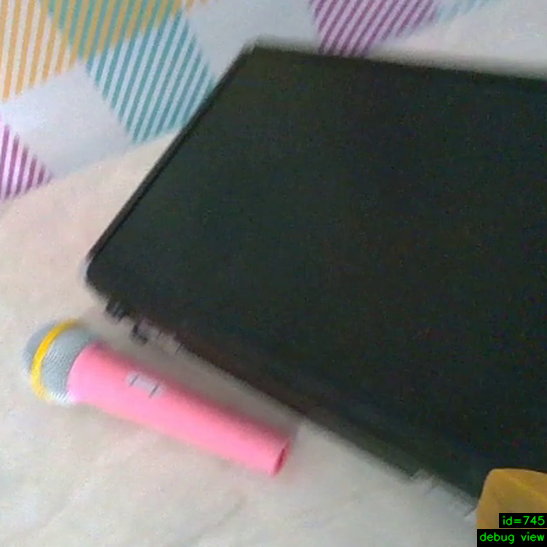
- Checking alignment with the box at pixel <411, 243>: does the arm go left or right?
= right
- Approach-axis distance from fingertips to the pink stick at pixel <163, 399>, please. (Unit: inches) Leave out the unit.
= 7.1
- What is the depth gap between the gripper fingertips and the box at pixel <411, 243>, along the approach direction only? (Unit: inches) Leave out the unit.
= 6.4
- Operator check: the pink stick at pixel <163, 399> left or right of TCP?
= left
